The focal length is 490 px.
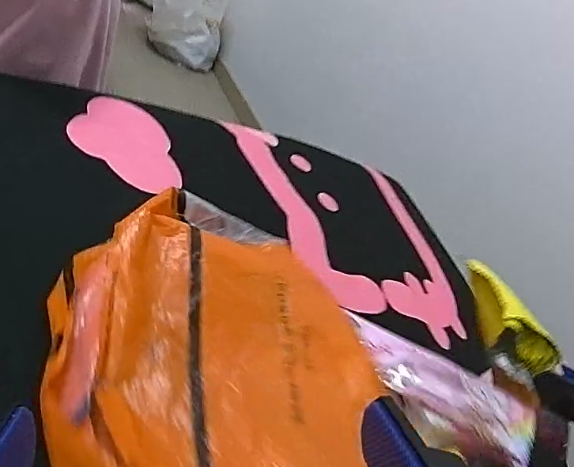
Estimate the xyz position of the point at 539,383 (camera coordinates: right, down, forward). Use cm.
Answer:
(12.8, 6.8, 20.8)

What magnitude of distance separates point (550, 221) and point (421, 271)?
0.491 metres

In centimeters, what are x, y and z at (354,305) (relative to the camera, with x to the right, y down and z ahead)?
(4.4, 4.5, 31.2)

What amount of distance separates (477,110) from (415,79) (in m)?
0.190

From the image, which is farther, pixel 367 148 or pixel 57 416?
pixel 367 148

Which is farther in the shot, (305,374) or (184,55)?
(184,55)

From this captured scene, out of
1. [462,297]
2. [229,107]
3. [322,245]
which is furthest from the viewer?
[229,107]

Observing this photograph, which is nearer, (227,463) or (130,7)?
(227,463)

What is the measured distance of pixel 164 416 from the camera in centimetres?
12.0

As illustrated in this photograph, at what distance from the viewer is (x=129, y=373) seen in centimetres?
12.6

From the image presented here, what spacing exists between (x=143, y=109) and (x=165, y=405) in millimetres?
246

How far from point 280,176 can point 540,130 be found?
0.643m

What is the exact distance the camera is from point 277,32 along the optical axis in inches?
58.59

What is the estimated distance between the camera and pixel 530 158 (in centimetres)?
80.2

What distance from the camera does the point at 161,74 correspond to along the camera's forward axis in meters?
1.545

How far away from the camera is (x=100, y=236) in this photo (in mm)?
216

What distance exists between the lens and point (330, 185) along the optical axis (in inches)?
16.23

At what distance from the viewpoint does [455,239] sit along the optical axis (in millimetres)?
929

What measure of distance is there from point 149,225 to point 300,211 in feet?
0.639

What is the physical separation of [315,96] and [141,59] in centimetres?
65.3

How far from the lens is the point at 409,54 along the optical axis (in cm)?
105.3

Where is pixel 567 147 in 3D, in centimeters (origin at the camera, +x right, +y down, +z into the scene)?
(49.5, -15.8, 73.9)

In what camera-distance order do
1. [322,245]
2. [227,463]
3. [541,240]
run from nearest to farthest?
[227,463] → [322,245] → [541,240]
